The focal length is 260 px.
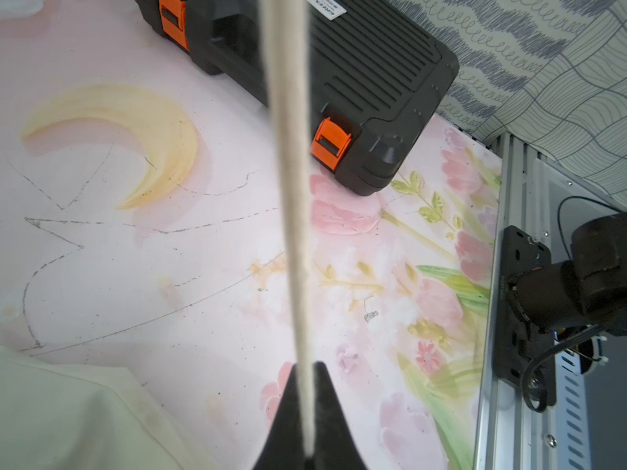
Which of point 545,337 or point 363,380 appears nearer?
point 363,380

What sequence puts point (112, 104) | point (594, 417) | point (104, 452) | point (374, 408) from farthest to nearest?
point (594, 417) > point (112, 104) > point (374, 408) > point (104, 452)

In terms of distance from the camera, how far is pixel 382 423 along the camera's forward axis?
0.784 feet

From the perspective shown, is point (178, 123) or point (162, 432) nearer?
point (162, 432)

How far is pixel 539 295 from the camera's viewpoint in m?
0.29

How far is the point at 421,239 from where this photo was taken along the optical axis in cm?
33.4

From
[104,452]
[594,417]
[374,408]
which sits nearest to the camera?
[104,452]

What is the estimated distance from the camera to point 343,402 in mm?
236

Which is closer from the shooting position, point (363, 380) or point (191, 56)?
point (363, 380)

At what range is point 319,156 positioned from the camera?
12.07 inches

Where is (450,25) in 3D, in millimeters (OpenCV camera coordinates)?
(220, -314, 417)

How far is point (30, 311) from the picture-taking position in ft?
0.64

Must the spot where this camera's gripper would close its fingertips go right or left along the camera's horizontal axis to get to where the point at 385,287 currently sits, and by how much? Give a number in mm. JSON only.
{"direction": "right", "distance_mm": 80}

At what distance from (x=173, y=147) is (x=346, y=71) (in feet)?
0.68

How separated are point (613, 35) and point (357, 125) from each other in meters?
0.40

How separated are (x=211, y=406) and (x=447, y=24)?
571 millimetres

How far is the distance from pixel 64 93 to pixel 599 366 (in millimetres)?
679

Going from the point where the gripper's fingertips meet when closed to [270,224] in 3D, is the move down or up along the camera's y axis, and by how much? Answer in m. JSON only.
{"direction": "up", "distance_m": 0.059}

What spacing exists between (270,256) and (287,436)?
0.21 metres

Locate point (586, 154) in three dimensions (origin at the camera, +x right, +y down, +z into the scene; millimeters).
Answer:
(483, -133, 471)

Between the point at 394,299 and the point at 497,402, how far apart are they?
0.14 m

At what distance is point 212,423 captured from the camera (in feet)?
0.67

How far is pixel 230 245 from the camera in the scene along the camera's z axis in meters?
0.26

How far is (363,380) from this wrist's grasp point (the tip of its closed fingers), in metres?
0.18

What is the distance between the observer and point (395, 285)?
0.974 ft

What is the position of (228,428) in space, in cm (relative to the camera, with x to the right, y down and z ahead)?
(-6.5, 13.9, 20.5)

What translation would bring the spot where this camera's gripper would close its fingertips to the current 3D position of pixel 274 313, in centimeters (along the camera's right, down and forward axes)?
(-3.5, 2.0, 15.0)
